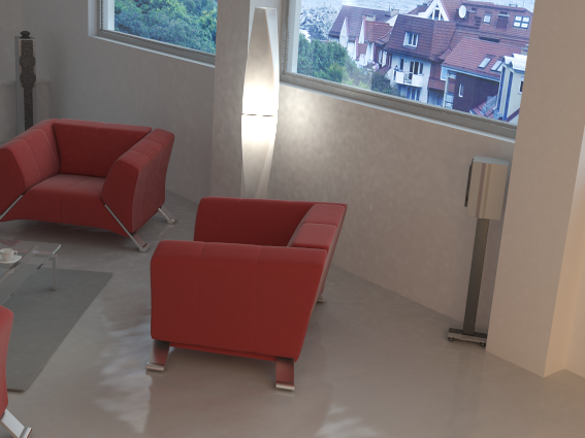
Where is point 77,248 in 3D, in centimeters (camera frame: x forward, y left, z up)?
(662, 157, -22)

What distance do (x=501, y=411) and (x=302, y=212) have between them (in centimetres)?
166

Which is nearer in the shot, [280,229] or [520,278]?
[520,278]

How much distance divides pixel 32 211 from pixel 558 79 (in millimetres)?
3832

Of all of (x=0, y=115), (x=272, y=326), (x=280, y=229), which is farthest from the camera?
(x=0, y=115)

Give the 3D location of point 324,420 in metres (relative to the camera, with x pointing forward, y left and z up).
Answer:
(4.53, -0.16, -1.00)

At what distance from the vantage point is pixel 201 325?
4.89 metres

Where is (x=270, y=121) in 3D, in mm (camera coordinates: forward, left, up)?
(6392, 153, 685)

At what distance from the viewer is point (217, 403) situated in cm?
462

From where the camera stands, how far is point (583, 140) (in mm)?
4757

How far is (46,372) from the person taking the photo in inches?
189

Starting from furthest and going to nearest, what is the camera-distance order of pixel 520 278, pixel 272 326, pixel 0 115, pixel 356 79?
pixel 0 115 > pixel 356 79 > pixel 520 278 > pixel 272 326

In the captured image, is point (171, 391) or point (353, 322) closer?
point (171, 391)

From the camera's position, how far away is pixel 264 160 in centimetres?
649

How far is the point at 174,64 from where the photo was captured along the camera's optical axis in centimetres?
783

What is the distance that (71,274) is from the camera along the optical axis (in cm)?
611

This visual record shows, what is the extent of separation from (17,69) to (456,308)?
5.54m

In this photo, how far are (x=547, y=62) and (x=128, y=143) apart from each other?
11.4ft

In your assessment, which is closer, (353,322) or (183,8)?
(353,322)

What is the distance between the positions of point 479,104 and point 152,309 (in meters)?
2.34

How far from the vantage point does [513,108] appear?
543cm

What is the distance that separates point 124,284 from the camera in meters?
6.03

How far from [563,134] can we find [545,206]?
0.41 meters
